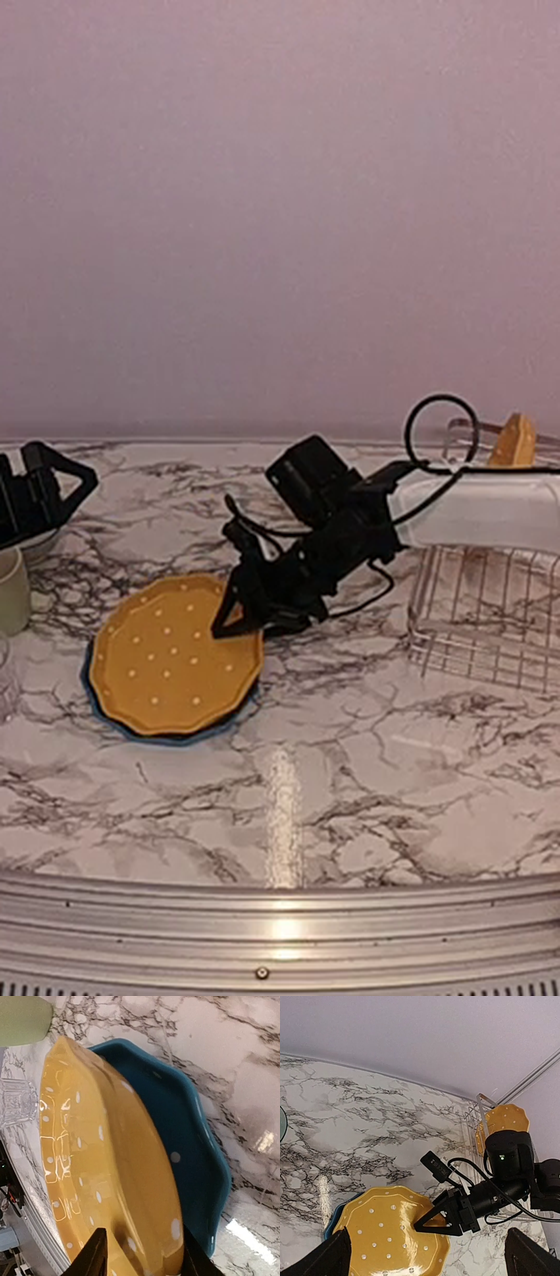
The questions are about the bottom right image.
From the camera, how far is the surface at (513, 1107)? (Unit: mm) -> 571
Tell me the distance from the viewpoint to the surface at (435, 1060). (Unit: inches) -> 24.1
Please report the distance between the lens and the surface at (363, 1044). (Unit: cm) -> 49.6
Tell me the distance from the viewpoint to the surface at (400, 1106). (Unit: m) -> 0.546
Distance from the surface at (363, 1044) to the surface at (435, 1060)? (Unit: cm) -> 23.6
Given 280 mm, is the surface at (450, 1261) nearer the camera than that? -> No
